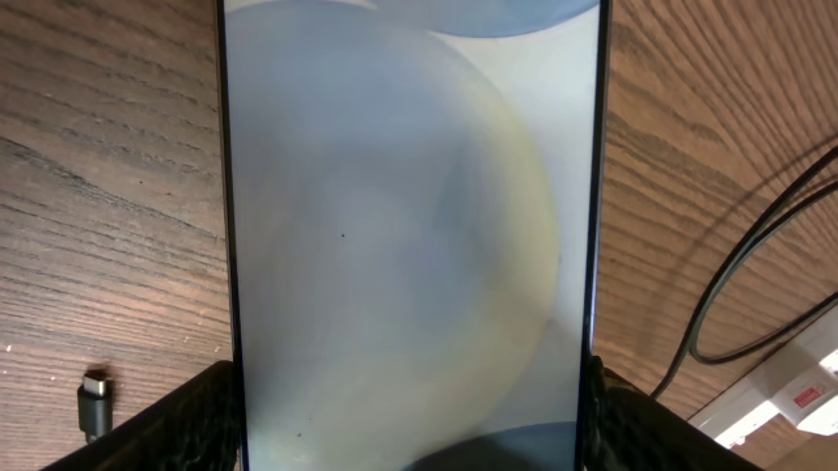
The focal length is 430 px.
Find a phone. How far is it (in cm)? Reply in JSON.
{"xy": [414, 106], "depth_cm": 7.9}
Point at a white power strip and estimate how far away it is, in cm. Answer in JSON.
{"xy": [790, 386], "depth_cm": 35.0}
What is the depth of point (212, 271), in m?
0.15
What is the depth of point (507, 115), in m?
0.08
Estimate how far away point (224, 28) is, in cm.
7.6
